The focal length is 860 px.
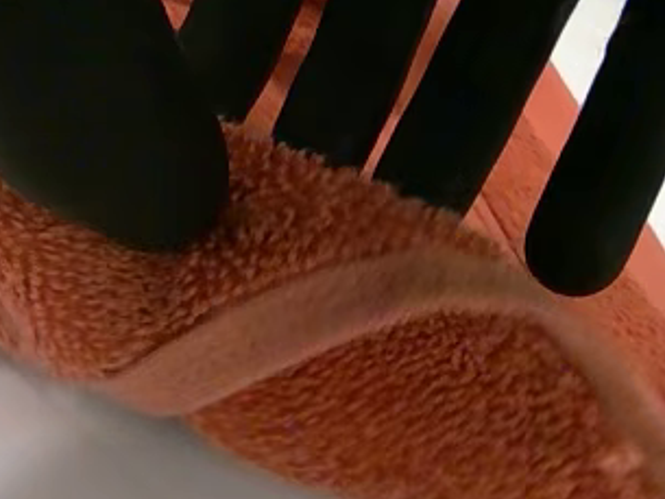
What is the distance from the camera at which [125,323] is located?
118 millimetres

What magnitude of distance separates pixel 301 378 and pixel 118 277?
34 millimetres

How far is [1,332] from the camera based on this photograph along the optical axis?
5.04 inches

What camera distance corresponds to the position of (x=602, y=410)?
5.25 inches

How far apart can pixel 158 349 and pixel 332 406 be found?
0.03 metres

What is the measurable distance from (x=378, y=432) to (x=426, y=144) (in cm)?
4.6

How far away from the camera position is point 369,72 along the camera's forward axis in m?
0.13

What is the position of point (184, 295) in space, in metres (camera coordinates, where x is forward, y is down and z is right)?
(0.115, 0.006, -0.020)

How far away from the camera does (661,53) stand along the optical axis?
11.8 centimetres

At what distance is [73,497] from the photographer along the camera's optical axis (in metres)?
0.13

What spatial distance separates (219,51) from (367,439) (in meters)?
0.07

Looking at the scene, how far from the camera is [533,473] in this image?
13.7cm

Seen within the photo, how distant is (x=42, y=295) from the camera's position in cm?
11.9

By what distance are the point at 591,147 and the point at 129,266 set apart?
0.07m

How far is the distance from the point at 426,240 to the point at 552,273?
2.3 centimetres

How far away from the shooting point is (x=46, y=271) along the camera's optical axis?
0.12 metres

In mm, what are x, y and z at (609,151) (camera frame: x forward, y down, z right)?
(121, -14, 39)

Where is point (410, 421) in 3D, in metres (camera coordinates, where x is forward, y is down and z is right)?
(0.137, 0.027, 0.012)
